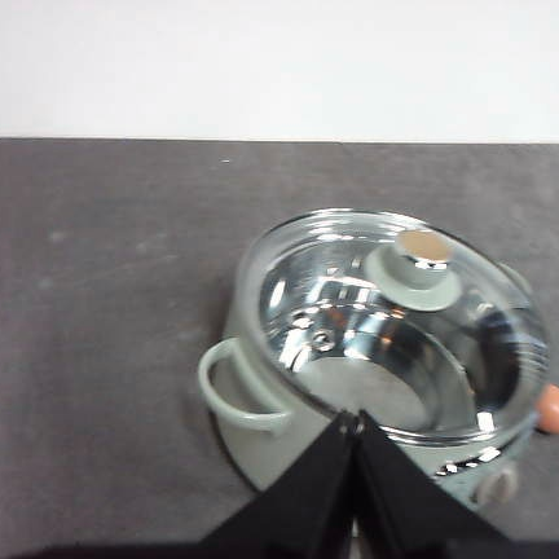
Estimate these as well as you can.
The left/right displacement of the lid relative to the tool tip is 40 mm right.
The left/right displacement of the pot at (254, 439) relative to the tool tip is 65 mm left.
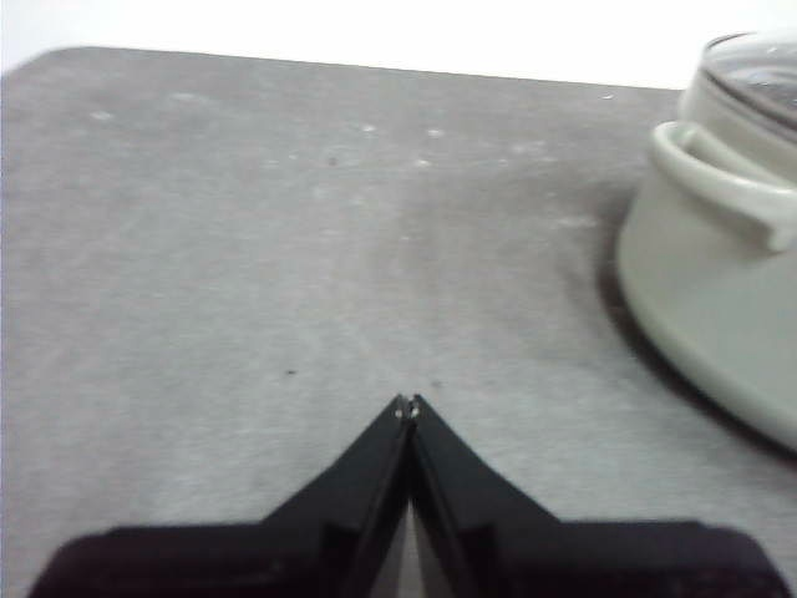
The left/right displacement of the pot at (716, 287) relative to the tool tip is 132 mm right.
